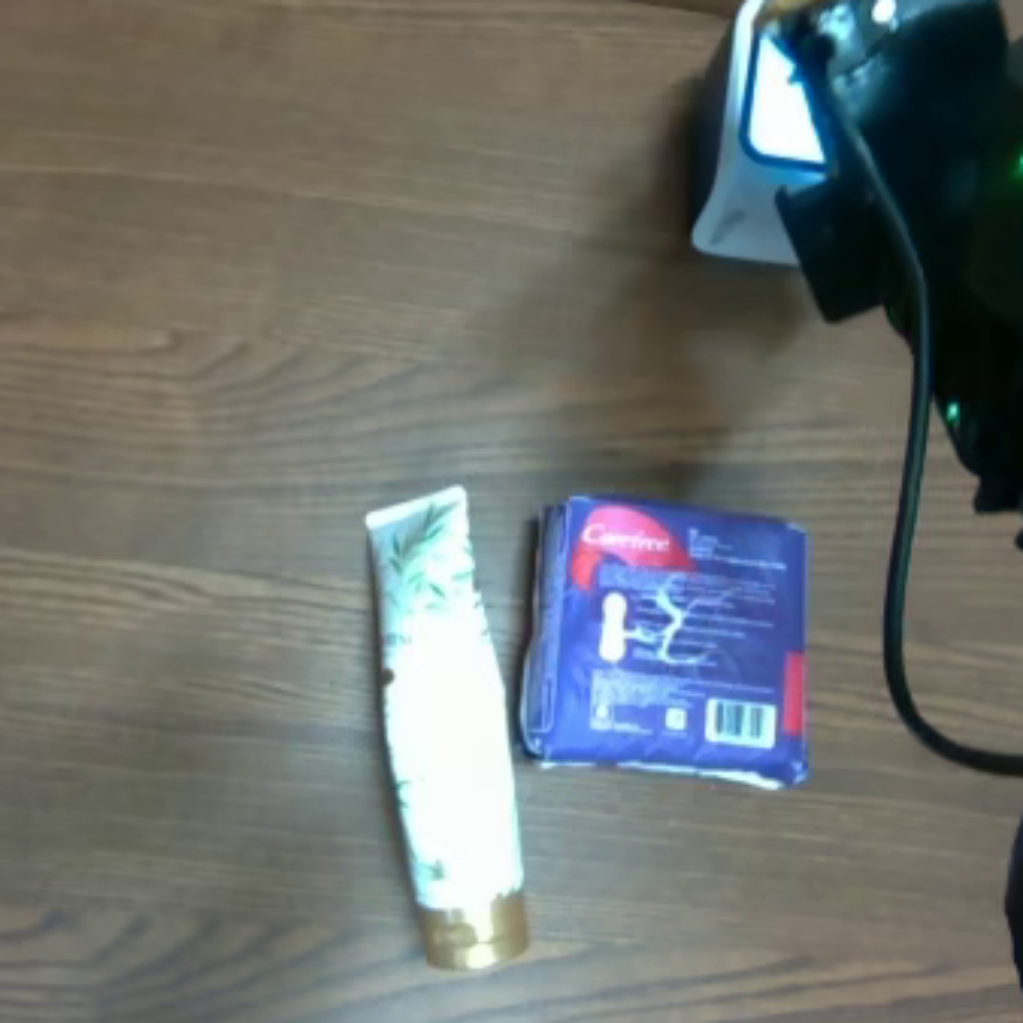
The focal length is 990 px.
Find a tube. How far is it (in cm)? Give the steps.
Location: (446, 709)
Edge pixels: (417, 502), (478, 967)
Apparent size = √((478 - 417)² + (967 - 502)²) = 469 px
Real size ≈ 20.9 cm
Depth = focal length × real size / apparent size = 990 × 20.9 / 469 = 44.1 cm
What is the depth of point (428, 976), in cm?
45.9
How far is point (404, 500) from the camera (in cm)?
50.9
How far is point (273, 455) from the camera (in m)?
0.504
